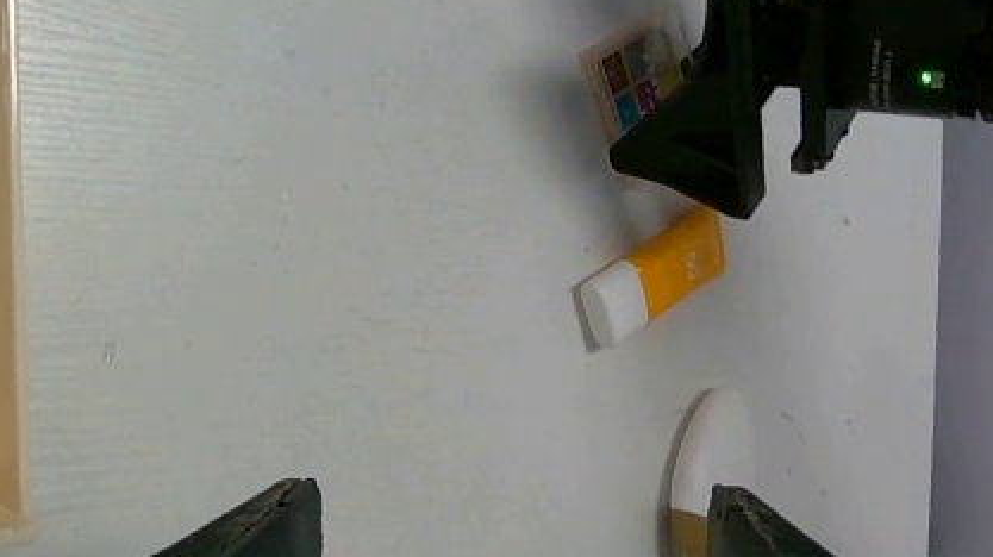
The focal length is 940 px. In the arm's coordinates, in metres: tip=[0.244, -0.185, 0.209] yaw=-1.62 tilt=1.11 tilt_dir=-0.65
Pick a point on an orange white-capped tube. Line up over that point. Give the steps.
Orange white-capped tube: pixel (682, 258)
Going straight down, the gripper lands at: (49, 430)
Gap right in the image: about 0.291 m
Gap up in the image: about 0.069 m
Image right, in the arm's axes = (cos(yaw), sin(yaw)) = (cos(-1.62), sin(-1.62)) = (-0.049, -0.999)
Image up, in the arm's axes = (-sin(yaw), cos(yaw)) = (0.999, -0.049)
Move = gap right * image right + gap up * image up = 0.291 * (-0.049, -0.999) + 0.069 * (0.999, -0.049) = (0.055, -0.294) m
Target = tip + move = (0.244, -0.185) + (0.055, -0.294) = (0.299, -0.479) m
Length of the move = sqrt(0.055^2 + (-0.294)^2) = 0.299 m
Lined up to begin with (within 0.02 m)? 0.299 >= 0.02, so no
